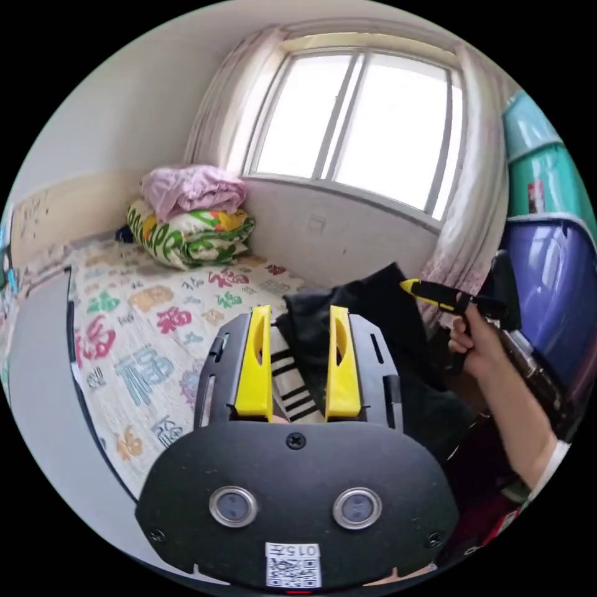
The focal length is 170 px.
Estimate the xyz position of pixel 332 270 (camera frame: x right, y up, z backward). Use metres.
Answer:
(0.215, 0.247, -1.212)

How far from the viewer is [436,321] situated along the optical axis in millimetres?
738

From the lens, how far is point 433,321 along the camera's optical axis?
0.747 meters

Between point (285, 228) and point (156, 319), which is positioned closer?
point (156, 319)

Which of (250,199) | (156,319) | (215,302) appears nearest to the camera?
(156,319)

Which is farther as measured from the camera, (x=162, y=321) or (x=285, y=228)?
(x=285, y=228)

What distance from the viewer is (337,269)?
3.905 feet

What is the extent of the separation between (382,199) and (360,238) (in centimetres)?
34.9

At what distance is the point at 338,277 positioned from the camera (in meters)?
1.206

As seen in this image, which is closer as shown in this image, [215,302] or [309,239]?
[215,302]

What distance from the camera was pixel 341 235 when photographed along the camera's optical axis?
3.598 ft

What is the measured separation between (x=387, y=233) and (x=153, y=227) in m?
1.541

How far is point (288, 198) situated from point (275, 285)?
0.668m

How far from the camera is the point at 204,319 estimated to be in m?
0.673

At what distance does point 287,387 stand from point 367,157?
1590 millimetres

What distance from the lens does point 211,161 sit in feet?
3.922

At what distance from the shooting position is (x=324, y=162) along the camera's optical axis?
3.814 feet

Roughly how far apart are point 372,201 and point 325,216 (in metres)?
0.329

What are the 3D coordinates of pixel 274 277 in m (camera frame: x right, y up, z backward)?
(-0.196, 0.201, -1.237)

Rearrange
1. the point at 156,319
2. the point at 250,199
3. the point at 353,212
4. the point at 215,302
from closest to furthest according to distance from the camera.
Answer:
1. the point at 156,319
2. the point at 215,302
3. the point at 353,212
4. the point at 250,199

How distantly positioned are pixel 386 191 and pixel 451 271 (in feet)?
2.720

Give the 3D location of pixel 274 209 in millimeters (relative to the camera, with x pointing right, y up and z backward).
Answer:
(-212, 737, -1234)

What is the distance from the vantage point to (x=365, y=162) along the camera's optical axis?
1.054 m
